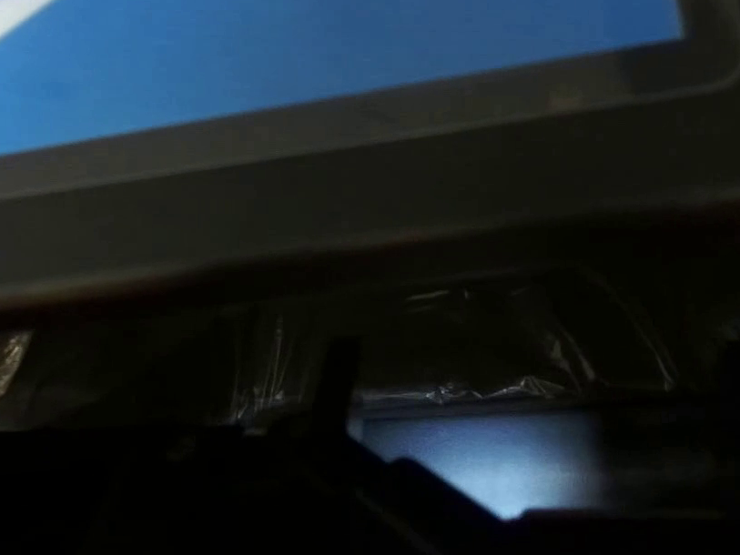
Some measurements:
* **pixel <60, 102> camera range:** 10.8 cm
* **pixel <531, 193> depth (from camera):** 8.1 cm
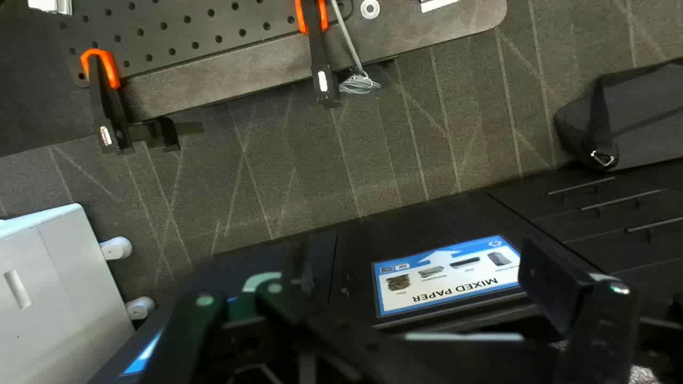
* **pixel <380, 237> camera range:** 102.7 cm
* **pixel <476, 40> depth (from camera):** 114.4 cm
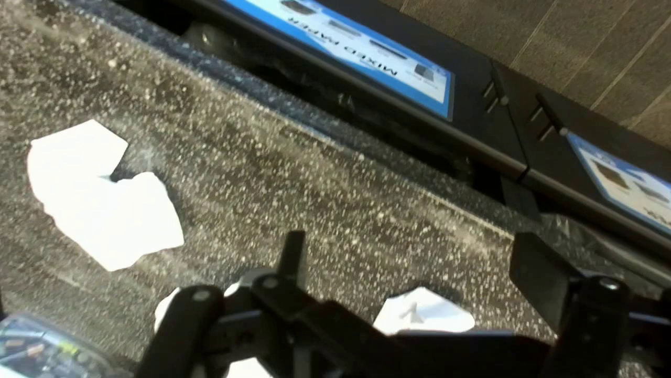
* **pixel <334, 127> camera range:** 25.9 cm
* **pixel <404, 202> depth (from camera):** 25.1 cm
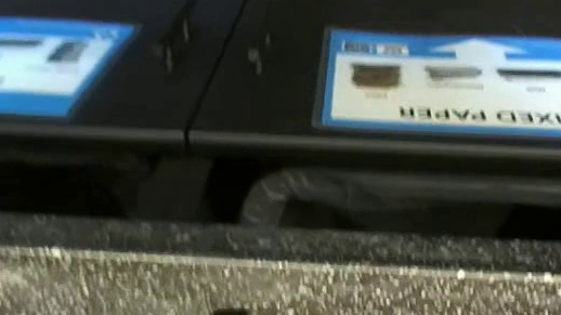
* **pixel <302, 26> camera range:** 81.0 cm
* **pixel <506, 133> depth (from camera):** 58.6 cm
